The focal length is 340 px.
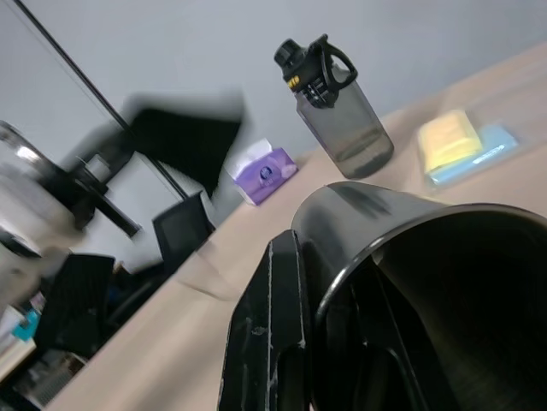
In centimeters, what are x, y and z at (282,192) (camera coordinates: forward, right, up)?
(65.5, 2.4, 2.5)

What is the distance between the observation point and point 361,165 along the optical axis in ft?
1.504

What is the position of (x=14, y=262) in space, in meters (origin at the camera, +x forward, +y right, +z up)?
(0.188, -0.145, -0.032)

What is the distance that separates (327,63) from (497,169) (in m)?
0.222

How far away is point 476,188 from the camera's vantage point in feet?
0.933

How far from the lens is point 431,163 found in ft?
1.175

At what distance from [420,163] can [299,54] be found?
0.646ft

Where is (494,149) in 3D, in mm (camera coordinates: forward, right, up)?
(302, 202, 50)

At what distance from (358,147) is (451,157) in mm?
136

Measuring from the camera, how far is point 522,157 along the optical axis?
0.276 m

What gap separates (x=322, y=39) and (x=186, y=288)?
43.0 centimetres

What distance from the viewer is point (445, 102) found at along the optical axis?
1.550 feet

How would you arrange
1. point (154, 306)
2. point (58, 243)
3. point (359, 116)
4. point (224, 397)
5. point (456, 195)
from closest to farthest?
point (224, 397)
point (58, 243)
point (456, 195)
point (359, 116)
point (154, 306)

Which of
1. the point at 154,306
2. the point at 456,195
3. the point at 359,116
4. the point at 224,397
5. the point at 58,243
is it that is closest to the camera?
the point at 224,397

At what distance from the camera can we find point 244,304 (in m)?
0.065

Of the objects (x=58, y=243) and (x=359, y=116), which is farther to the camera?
(x=359, y=116)

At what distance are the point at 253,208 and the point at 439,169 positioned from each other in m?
0.414

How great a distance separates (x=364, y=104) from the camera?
0.424 metres

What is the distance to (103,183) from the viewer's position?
0.199 m

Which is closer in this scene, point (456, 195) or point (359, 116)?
point (456, 195)

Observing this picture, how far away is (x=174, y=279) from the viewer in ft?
2.160

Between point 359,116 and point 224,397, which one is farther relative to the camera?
point 359,116

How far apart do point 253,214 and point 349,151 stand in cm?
26.4
